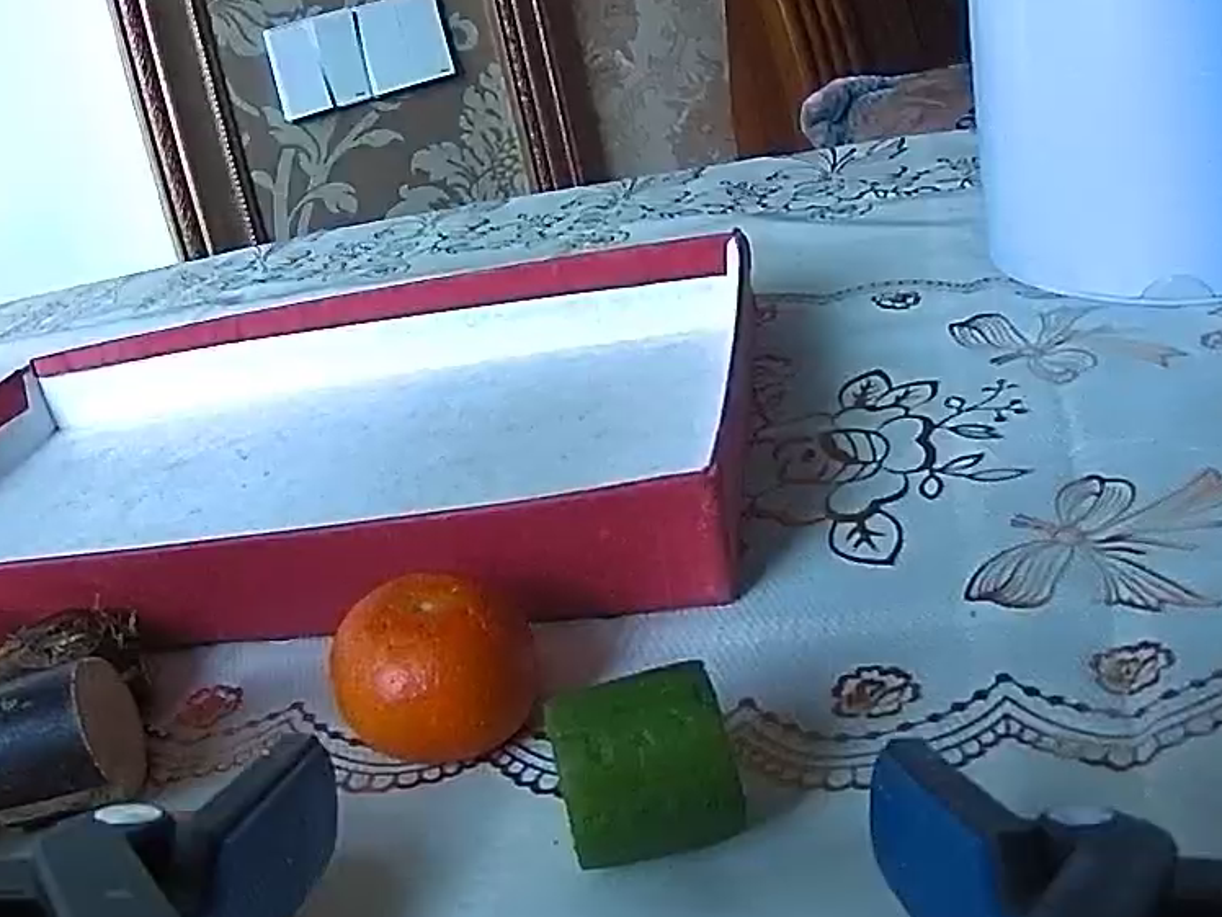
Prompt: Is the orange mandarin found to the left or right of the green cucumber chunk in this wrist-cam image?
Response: left

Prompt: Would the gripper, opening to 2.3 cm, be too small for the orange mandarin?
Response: yep

